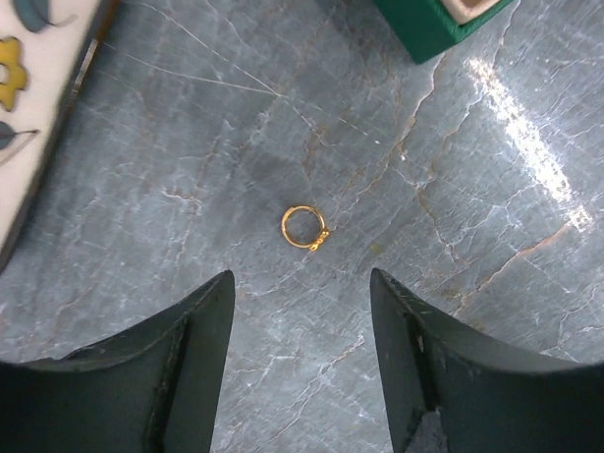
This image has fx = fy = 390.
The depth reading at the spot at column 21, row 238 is 21.4 cm.
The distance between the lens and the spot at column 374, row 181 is 18.8 cm.
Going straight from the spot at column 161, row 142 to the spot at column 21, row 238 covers 10.1 cm.
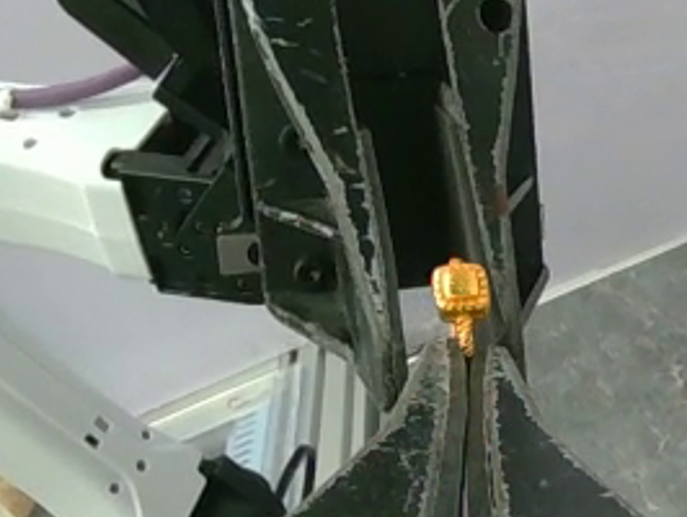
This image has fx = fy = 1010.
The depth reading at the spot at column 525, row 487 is 9.0 cm.
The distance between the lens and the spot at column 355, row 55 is 22.4 cm.
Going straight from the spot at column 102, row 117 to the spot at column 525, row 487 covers 31.9 cm.
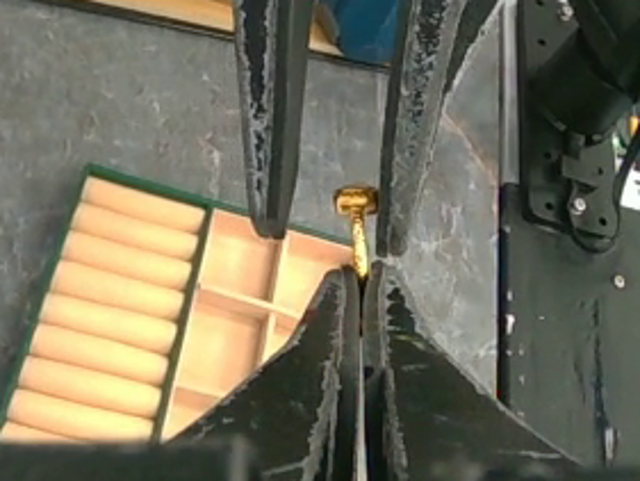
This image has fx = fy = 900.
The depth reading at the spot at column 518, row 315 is 52.7 cm.
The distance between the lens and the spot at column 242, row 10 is 13.0 cm.
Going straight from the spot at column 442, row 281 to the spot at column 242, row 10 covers 40.6 cm.
